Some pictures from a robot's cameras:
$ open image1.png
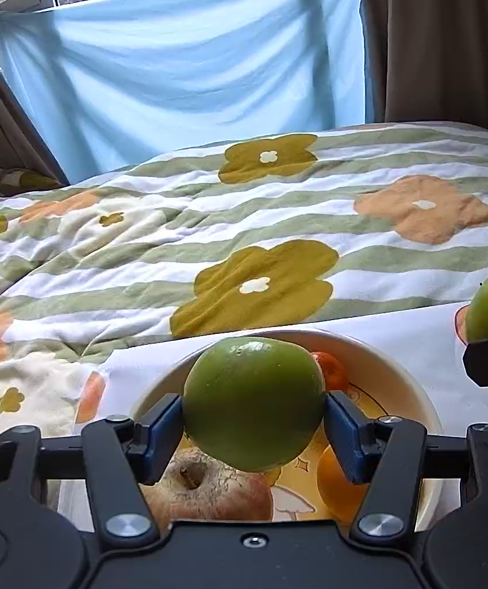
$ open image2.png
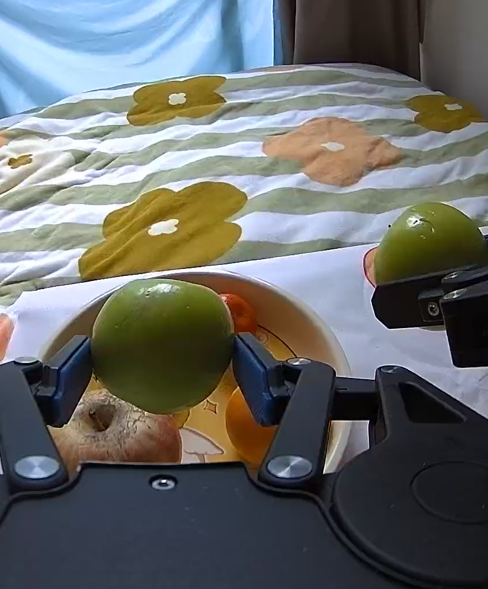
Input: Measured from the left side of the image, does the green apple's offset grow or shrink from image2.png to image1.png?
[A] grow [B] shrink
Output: A
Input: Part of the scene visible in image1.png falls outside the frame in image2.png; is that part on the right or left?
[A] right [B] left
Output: B
